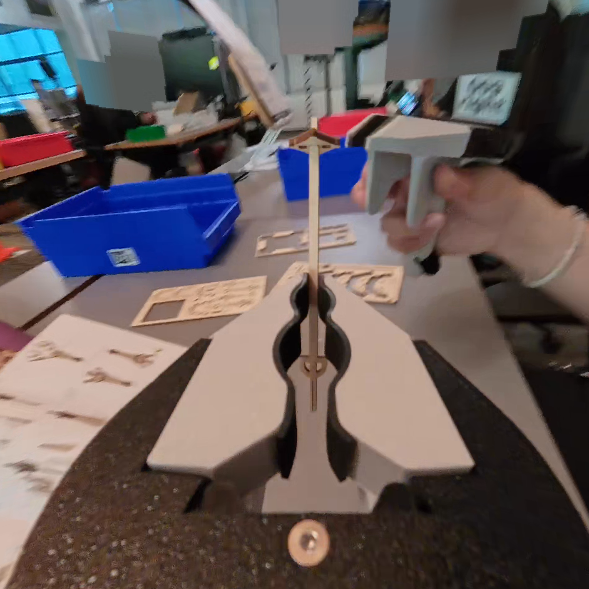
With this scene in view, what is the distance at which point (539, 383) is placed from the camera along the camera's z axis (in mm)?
324

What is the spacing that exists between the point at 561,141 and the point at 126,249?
1.046 meters

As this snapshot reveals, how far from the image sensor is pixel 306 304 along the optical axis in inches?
4.99

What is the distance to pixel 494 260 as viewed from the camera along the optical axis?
2.734 feet

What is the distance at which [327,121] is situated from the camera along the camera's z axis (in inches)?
55.52

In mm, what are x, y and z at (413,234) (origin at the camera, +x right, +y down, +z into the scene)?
(93, -47, 261)

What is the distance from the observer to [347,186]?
0.813 meters

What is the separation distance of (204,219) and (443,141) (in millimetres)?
607

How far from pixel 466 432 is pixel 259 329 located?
6.0 centimetres

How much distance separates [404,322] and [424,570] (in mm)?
333

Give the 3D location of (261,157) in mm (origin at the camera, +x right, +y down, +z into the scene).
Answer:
(-129, -544, 1372)

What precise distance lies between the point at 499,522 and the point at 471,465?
0.034ft

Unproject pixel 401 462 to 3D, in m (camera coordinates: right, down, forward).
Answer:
(0.021, 0.032, 0.062)

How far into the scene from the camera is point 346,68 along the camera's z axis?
8.493 feet

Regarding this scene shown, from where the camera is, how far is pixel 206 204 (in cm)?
69.7

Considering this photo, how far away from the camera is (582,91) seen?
38.37 inches

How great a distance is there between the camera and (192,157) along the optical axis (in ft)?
13.519
